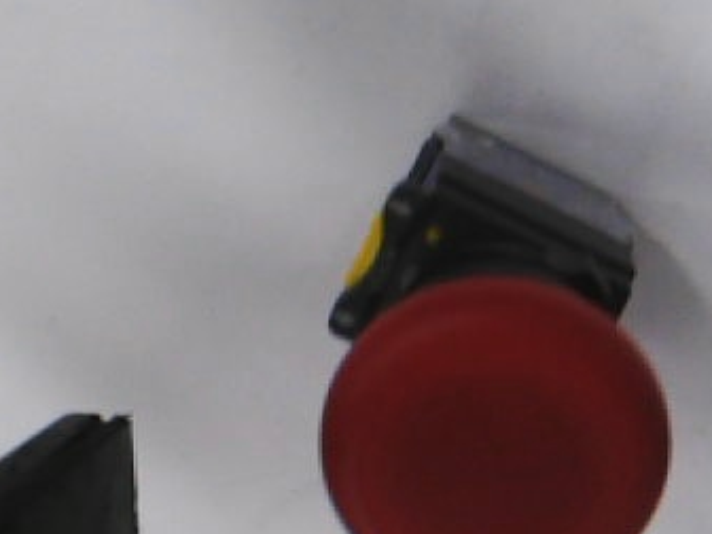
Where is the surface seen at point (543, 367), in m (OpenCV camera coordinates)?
(0.019, 0.010, 0.107)

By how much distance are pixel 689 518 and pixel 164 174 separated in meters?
0.118

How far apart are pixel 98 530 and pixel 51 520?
0.011 meters

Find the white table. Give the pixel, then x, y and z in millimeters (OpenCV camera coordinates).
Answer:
[159,96], at (-33, -29, 180)

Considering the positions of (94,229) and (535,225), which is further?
(94,229)

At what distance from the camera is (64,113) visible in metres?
0.183

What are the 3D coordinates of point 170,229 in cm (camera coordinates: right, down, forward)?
(-3.3, -0.7, 18.9)

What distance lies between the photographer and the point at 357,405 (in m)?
0.112

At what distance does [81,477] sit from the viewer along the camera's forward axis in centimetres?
10.3

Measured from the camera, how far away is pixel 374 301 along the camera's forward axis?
0.483 feet

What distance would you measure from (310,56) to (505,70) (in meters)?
0.033

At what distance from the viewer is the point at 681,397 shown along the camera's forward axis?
0.189 metres

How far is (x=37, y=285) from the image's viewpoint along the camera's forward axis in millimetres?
196

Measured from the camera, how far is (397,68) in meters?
0.174

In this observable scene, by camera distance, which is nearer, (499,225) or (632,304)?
(499,225)

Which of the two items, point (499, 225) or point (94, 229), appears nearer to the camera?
point (499, 225)

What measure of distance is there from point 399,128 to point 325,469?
7.7cm

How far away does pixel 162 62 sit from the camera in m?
0.178
